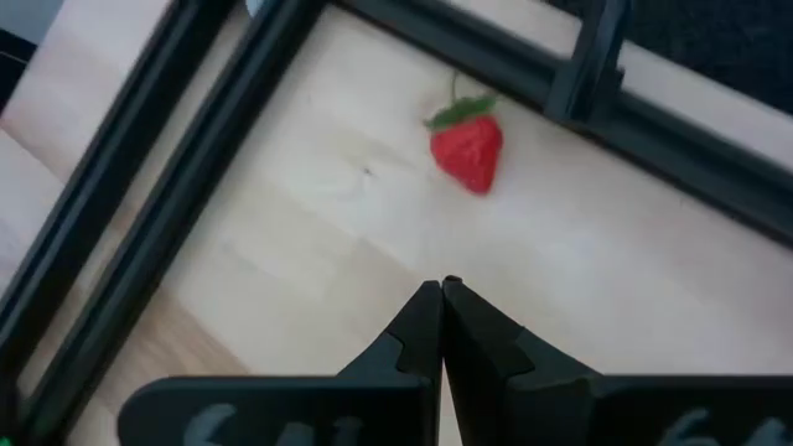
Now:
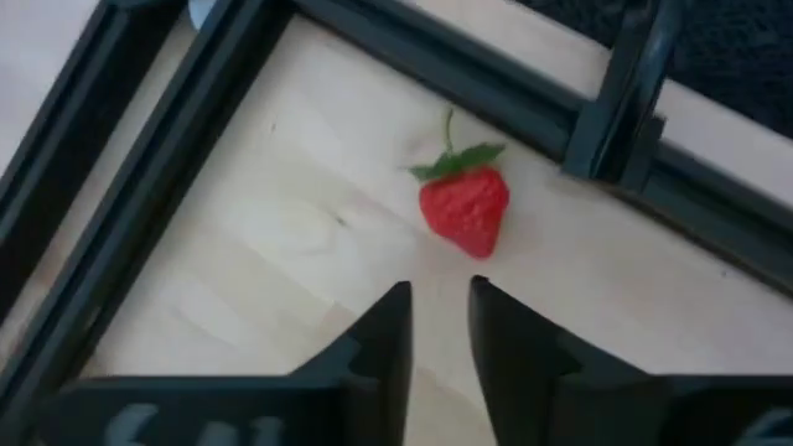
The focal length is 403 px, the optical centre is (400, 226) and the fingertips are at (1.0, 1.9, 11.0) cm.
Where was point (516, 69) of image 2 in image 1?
[506, 38]
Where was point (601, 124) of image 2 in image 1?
[572, 77]
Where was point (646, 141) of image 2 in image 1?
[607, 89]
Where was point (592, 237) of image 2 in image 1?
[571, 175]
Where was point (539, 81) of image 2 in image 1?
[525, 46]
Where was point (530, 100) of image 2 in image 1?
[518, 61]
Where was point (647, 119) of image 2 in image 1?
[606, 70]
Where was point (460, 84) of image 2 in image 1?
[462, 52]
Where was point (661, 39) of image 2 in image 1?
[614, 6]
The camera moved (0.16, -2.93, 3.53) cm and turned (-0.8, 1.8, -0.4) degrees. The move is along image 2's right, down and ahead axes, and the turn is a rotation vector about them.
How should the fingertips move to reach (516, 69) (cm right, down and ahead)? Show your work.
In image 1: (506, 38)
Lens distortion: small
With the camera's turn undone = (506, 38) rotated by (0.8, -1.8, 0.4) degrees = (495, 33)
Disparity in y = 33 − 69 = -36 px
Pixels from centre = 33 − 226 = -193 px
Depth = (focal length × move down − pixels from centre × move ahead) ÷ disparity = (403 × (-2.93) − (-193) × 3.53) ÷ (-36) = (-1180.79 − (-681.29)) ÷ (-36) = -499.5 ÷ (-36) = 13.9 cm
Right of the camera = (x − centre x) × depth ÷ focal length = (516 − 400) × 13.9 ÷ 403 = 4.0 cm
Down from the camera = (y − centre y) × depth ÷ focal length = (69 − 226) × 13.9 ÷ 403 = -5.4 cm
From the fingertips = (right, down, depth) − fingertips = (4.0, -5.4, 13.9) − (1.0, 1.9, 11.0) = (3.0, -7.3, 2.9) cm
Would closing now pinch that exact spot? no
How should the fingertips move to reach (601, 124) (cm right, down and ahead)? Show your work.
In image 1: (572, 77)
Lens distortion: small
With the camera's turn undone = (572, 77) rotated by (0.8, -1.8, 0.4) degrees = (559, 74)
Disparity in y = 74 − 124 = -50 px
Pixels from centre = 74 − 226 = -152 px
Depth = (focal length × move down − pixels from centre × move ahead) ÷ disparity = (403 × (-2.93) − (-152) × 3.53) ÷ (-50) = (-1180.79 − (-536.56)) ÷ (-50) = -644.23 ÷ (-50) = 12.9 cm
Right of the camera = (x − centre x) × depth ÷ focal length = (601 − 400) × 12.9 ÷ 403 = 6.4 cm
Down from the camera = (y − centre y) × depth ÷ focal length = (124 − 226) × 12.9 ÷ 403 = -3.3 cm
From the fingertips = (right, down, depth) − fingertips = (6.4, -3.3, 12.9) − (1.0, 1.9, 11.0) = (5.4, -5.2, 1.9) cm
Would closing now pinch that exact spot? no
